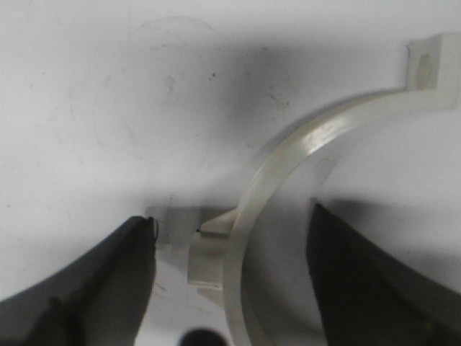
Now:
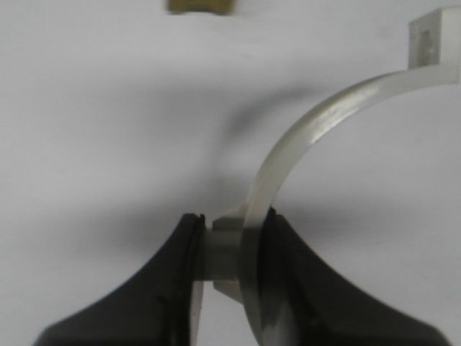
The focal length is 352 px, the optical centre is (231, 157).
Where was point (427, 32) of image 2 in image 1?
moved
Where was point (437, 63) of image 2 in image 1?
moved
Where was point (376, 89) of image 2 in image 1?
moved
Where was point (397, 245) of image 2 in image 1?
out of view
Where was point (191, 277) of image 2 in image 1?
on the gripper
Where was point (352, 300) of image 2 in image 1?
on the gripper
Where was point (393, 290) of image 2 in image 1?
out of view
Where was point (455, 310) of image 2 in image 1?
out of view
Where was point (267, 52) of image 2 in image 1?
out of view
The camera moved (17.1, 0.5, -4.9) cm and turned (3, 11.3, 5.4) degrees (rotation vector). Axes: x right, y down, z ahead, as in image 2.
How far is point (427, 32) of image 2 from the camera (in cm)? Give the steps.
In image 1: it moved, so can't triangulate
Depth by eye ≈ 11.1 cm
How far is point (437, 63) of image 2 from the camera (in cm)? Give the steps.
In image 1: it moved, so can't triangulate
Depth by eye ≈ 10.6 cm
